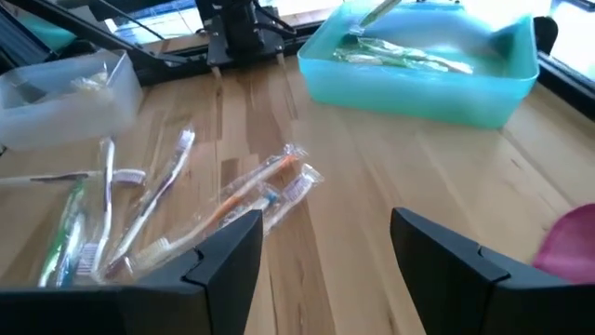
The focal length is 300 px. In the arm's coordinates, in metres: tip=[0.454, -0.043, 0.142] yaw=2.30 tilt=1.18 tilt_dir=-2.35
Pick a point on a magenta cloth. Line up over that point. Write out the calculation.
Magenta cloth: at (564, 259)
Where the gripper would land: below the image
Error right in the image ≈ 0.167 m
Error up in the image ≈ 0.050 m
Image right, in the arm's axes = (cos(yaw), sin(yaw)) = (cos(2.30), sin(2.30)) = (-0.666, 0.746)
Image up, in the arm's axes = (-sin(yaw), cos(yaw)) = (-0.746, -0.666)
Move = error right × image right + error up × image up = 0.167 × (-0.666, 0.746) + 0.050 × (-0.746, -0.666) = (-0.149, 0.091) m
Goal = tip + move = (0.454, -0.043) + (-0.149, 0.091) = (0.305, 0.048) m
Distance to move = √((-0.149)² + 0.091²) = 0.175 m
Already lined up (within 0.02 m)? 0.175 ≥ 0.02, so no
